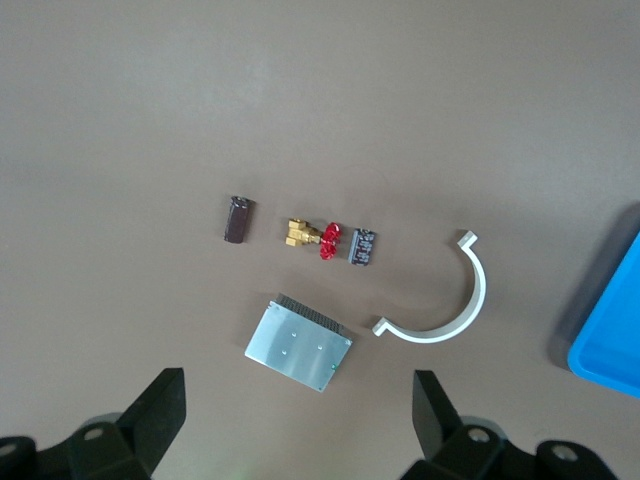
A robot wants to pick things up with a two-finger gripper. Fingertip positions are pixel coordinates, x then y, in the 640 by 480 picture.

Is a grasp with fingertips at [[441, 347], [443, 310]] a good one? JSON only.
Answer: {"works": true}

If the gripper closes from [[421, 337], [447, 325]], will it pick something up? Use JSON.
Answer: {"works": false, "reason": "too_narrow"}

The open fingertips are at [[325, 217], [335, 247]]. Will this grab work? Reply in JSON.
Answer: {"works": false, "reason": "finger_hits_object"}

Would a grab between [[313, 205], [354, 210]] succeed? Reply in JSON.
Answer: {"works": false, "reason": "misses"}

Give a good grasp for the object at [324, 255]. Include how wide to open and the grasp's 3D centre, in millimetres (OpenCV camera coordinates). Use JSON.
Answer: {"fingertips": [[312, 238], [348, 238]], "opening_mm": 51, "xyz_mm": [10, -8, 541]}

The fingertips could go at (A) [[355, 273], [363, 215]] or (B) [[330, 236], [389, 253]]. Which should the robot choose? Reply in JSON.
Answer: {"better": "A", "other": "blocked"}

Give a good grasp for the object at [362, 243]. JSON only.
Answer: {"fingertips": [[343, 241], [377, 248]]}

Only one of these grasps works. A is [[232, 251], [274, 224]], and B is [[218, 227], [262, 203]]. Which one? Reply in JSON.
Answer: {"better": "B", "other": "slips"}

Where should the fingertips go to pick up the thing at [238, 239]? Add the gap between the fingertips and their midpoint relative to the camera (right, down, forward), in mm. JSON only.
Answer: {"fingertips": [[224, 215], [254, 223]], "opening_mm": 44, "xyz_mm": [-119, -35, 552]}

